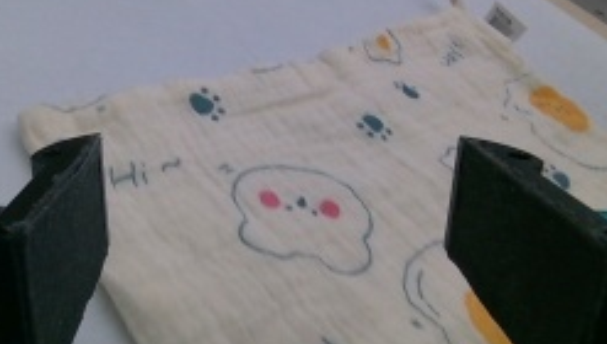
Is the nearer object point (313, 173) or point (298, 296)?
point (298, 296)

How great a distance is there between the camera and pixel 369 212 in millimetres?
221

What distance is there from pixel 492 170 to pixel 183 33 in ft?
0.64

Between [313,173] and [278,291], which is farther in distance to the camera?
[313,173]

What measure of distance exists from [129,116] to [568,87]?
0.975ft

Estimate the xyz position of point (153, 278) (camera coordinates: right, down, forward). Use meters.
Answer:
(-0.047, 0.033, 0.164)

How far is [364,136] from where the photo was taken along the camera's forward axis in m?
0.25

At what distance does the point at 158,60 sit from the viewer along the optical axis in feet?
0.77

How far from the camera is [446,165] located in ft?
0.86

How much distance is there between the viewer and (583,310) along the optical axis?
0.07 m

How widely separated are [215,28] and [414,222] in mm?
136

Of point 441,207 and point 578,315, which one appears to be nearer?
point 578,315

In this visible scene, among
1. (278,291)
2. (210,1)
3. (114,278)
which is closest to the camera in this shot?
(114,278)

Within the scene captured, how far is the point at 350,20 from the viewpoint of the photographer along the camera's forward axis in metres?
0.33

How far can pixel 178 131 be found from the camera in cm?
21.0

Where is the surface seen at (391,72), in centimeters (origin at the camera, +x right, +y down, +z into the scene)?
(4.8, -5.5, 30.2)

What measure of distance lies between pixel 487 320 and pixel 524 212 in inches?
5.21

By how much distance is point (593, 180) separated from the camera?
0.30 meters

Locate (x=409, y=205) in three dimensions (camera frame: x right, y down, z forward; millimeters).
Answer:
(43, 14, 233)

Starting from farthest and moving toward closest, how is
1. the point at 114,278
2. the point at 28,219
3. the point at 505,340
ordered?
the point at 505,340, the point at 114,278, the point at 28,219

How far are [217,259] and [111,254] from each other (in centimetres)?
3.5

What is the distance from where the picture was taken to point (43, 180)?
77 mm
